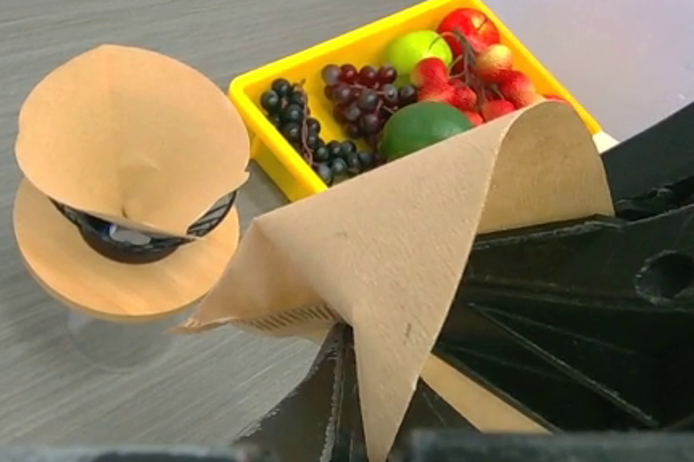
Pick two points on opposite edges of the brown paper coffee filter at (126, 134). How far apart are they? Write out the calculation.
True size ≈ 10.2 cm
Edges: (28, 99), (245, 177)
Size in the image = √((245 - 28)² + (177 - 99)²) = 231 px
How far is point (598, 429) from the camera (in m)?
0.143
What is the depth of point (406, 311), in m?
0.103
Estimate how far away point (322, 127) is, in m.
0.634
